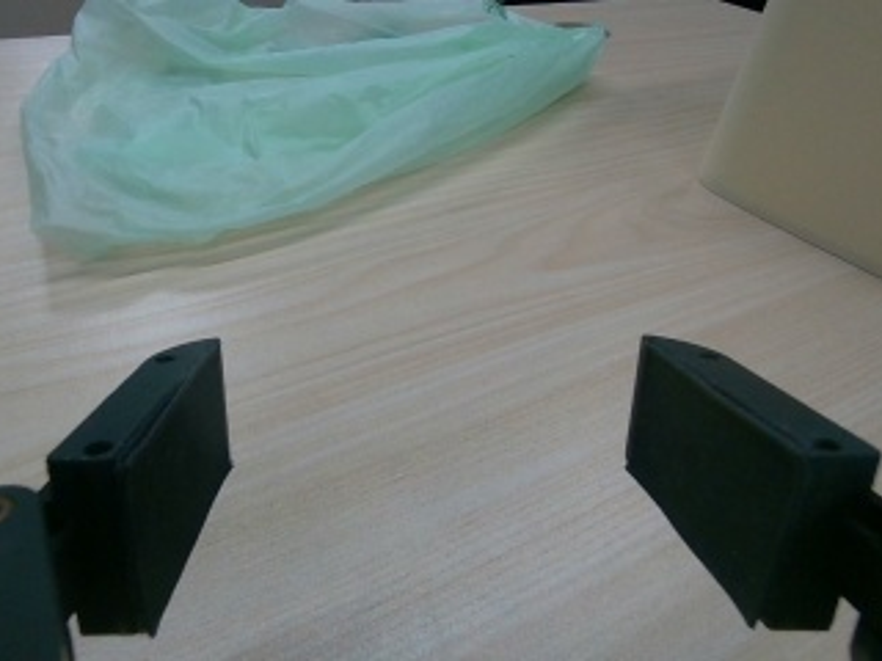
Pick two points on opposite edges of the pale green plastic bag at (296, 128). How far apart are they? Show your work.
Physical size ≈ 24.3 cm
Opposite edges: (23, 128), (508, 128)
Size in pixels = 508 - 23 = 485 px
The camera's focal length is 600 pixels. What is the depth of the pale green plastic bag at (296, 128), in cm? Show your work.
Distance from the camera = focal length * physical size / size in pixels = 600 * 24.3 / 485 = 30.1 cm
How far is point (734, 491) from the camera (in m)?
0.075
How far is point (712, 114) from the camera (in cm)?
38.7
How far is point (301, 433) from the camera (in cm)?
17.1
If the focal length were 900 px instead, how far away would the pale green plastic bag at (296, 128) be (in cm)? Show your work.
Distance from the camera = focal length * physical size / size in pixels = 900 * 24.3 / 485 = 45.1 cm
